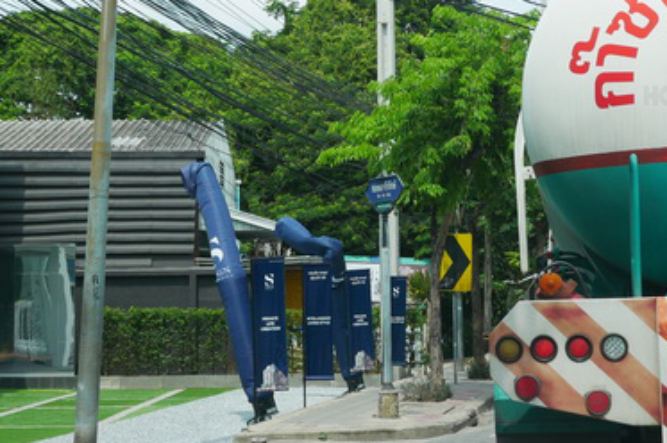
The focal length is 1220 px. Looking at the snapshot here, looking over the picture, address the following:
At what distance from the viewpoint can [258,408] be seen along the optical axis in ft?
58.8

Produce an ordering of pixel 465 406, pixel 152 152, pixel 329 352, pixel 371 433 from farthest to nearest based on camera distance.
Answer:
pixel 152 152 > pixel 329 352 > pixel 465 406 > pixel 371 433

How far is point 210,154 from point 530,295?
80.3 feet

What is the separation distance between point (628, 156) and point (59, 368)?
70.3ft

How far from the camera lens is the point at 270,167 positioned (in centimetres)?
4892

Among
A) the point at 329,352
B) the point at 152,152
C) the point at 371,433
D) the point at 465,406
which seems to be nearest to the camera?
the point at 371,433

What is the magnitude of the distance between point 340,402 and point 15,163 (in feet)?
36.9

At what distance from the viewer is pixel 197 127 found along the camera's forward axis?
31774 millimetres

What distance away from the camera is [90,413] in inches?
438

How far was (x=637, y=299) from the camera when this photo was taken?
5743mm

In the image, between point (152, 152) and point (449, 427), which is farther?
point (152, 152)

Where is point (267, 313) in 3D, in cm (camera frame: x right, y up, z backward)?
(-99, -139, -1872)

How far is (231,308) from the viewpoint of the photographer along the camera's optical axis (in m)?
18.4

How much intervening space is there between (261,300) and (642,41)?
1308 centimetres

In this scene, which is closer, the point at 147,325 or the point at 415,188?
the point at 415,188

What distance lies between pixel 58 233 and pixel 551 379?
23.4 meters

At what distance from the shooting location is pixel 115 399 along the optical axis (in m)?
23.8

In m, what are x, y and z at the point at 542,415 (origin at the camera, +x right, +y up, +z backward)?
(1.09, -1.01, -6.28)

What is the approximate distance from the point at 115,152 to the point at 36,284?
393 centimetres

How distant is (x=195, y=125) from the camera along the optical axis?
3203cm

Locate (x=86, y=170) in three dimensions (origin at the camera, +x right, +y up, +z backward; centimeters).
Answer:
(-554, 116, -2821)

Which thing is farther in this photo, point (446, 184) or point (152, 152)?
point (152, 152)

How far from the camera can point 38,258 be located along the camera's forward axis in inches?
1046
